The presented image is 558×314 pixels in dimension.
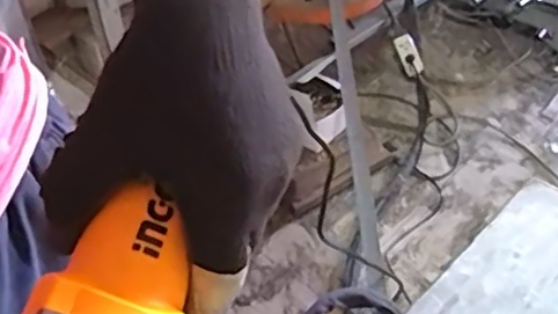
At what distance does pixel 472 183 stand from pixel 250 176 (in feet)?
4.958

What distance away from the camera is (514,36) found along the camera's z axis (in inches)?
84.33

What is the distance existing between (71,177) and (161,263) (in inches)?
2.39

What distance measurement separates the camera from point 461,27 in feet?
7.347

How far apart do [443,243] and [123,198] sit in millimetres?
1334

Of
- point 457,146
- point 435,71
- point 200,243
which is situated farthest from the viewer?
point 435,71

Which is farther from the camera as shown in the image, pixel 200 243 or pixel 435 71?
pixel 435 71

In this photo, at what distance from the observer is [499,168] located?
5.774ft

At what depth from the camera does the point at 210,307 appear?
32.7cm

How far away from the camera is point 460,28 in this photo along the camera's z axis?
2.241m

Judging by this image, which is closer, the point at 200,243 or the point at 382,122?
the point at 200,243

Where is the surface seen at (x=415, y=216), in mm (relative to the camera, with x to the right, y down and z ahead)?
(320, 138, 1631)

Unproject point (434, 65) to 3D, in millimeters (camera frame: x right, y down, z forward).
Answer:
(490, -288, 2180)

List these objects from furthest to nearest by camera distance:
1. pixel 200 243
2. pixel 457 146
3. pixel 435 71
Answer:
1. pixel 435 71
2. pixel 457 146
3. pixel 200 243

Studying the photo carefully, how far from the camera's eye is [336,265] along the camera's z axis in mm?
1537

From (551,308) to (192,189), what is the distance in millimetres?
238

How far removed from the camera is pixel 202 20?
0.313m

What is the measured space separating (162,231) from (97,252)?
3.0 cm

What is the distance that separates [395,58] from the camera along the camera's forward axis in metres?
2.030

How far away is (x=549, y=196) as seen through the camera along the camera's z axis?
478mm

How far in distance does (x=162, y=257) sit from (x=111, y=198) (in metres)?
0.037

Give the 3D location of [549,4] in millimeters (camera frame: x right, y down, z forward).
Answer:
(783, -443, 1999)
